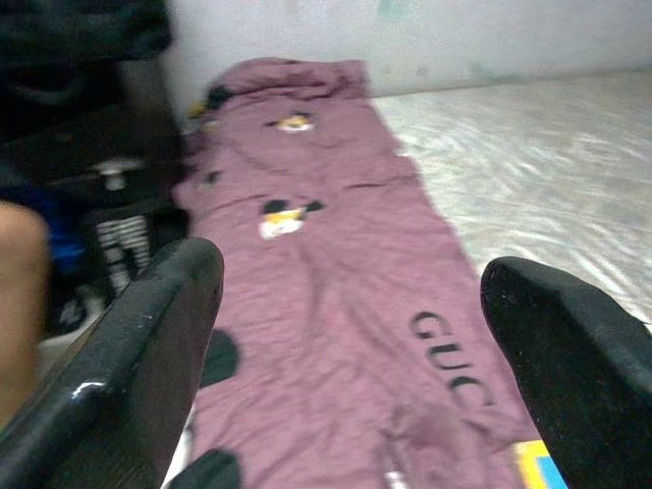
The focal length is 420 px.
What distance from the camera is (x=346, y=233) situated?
68.6 cm

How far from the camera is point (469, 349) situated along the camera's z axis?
1.586 feet

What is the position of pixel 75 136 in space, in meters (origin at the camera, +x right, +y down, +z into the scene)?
(-0.557, -0.239, 0.915)

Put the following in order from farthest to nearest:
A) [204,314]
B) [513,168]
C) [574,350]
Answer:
1. [513,168]
2. [204,314]
3. [574,350]

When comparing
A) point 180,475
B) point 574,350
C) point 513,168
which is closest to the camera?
point 574,350

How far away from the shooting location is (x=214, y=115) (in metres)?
1.185

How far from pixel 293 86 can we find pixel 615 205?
2.858 ft

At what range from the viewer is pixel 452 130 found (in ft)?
3.520

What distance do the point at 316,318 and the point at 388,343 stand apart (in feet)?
0.338

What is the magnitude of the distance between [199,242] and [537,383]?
0.076m

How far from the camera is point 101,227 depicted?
0.938 meters

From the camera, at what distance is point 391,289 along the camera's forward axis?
56.7 cm

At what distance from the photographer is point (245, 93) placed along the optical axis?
1.204 m

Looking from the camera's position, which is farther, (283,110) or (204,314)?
(283,110)

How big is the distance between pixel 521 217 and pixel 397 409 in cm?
50.5

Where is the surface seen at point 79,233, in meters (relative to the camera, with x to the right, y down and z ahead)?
(-0.569, -0.023, 0.950)

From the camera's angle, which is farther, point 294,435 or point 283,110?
point 283,110

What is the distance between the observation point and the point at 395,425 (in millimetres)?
360

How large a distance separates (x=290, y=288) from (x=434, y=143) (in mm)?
615

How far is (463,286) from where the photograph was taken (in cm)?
54.9

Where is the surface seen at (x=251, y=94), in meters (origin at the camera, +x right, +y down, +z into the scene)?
(-0.224, -0.435, 1.204)

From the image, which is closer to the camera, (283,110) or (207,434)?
(207,434)

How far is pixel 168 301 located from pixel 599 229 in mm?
791
